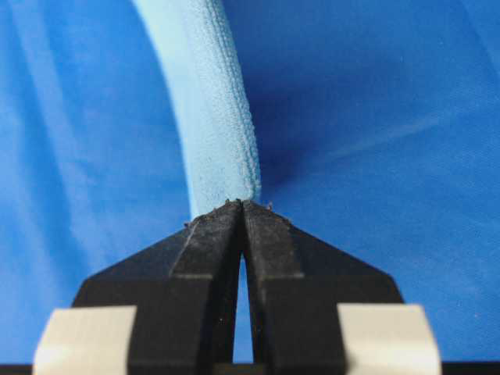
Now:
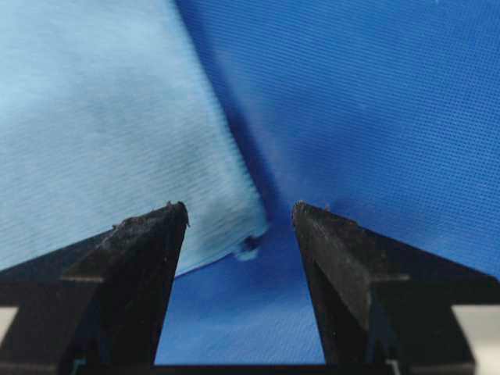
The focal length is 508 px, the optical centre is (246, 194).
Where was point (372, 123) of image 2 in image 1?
out of view
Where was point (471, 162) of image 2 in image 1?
out of view
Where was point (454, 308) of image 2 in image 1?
on the gripper
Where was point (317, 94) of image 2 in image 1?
out of view
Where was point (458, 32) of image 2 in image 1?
out of view
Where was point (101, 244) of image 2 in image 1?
on the gripper
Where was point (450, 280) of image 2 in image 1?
on the gripper
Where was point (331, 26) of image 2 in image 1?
out of view
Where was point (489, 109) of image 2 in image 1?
out of view
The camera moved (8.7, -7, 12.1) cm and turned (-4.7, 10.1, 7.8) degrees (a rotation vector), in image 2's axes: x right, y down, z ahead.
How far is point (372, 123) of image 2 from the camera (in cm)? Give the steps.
In image 1: out of view, so can't triangulate
Depth ≈ 19.7 cm
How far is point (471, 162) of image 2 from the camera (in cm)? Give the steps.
In image 1: out of view, so can't triangulate
Depth ≈ 19.7 cm
